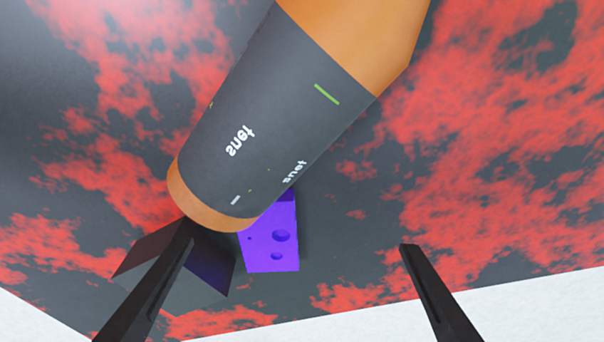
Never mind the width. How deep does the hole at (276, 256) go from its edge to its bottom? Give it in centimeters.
0.4 centimetres

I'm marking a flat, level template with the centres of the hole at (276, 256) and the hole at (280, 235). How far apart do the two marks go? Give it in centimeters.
2.9 centimetres

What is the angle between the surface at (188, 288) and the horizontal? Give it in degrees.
0°

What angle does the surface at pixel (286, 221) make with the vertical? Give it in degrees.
90°

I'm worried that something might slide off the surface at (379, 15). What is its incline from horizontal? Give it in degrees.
29°

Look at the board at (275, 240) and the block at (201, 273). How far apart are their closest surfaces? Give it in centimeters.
1.5 centimetres

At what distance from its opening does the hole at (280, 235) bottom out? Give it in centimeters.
0.6 centimetres

